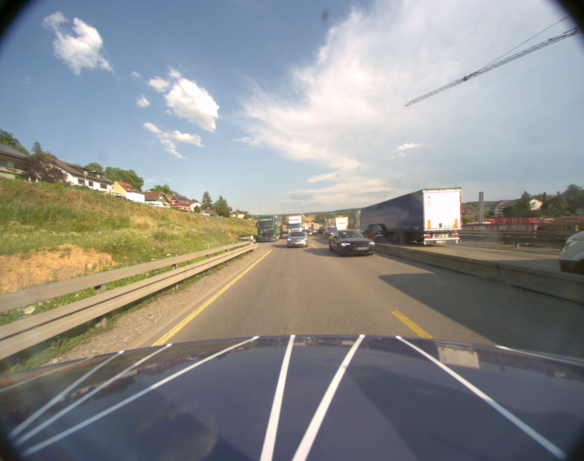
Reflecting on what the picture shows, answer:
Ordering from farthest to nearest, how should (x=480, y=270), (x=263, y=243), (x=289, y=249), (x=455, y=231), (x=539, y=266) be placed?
1. (x=263, y=243)
2. (x=289, y=249)
3. (x=455, y=231)
4. (x=539, y=266)
5. (x=480, y=270)

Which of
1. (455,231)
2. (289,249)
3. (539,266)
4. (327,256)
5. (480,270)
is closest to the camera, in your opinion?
(480,270)

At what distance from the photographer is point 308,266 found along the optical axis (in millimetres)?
9101

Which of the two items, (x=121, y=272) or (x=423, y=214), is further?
(x=423, y=214)

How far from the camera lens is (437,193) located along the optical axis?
1348 centimetres

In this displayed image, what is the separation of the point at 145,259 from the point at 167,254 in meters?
1.17

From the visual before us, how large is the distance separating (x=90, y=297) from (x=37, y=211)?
2175 centimetres

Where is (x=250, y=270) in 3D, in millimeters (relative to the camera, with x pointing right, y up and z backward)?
(-1788, -1604, -8656)

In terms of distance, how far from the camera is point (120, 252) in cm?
902

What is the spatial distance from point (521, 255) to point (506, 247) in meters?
3.64

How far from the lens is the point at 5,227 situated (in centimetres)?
1402

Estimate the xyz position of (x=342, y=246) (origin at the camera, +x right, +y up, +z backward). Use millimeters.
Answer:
(2727, -760, -11391)

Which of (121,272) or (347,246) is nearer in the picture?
(121,272)

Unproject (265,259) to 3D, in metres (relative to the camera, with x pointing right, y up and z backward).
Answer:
(-1.59, -1.55, -11.84)

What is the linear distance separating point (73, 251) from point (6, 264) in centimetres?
180

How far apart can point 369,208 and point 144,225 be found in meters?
29.0

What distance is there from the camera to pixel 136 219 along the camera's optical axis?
87.3 ft

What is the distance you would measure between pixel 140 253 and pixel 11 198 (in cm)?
1832

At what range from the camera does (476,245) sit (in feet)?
48.9

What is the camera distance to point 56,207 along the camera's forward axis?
58.7ft

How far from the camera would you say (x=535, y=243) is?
35.1 ft

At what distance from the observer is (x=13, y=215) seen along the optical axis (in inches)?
593

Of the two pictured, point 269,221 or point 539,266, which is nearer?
point 539,266
